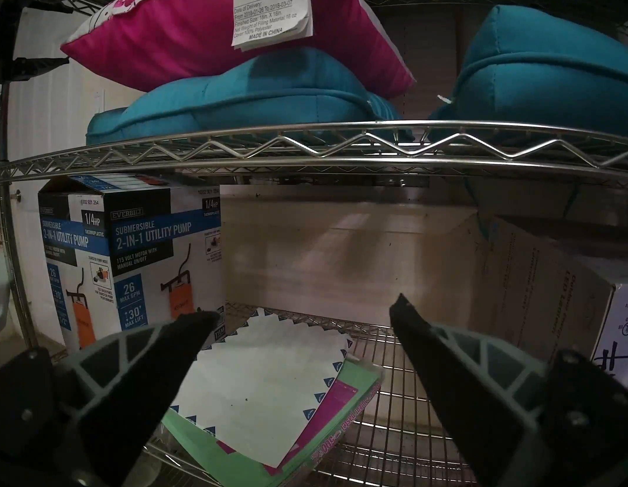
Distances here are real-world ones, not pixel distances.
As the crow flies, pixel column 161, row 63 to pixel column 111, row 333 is 37.6 centimetres.
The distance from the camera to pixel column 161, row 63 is 31.6 centimetres.
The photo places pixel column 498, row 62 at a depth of 15.6 centimetres.
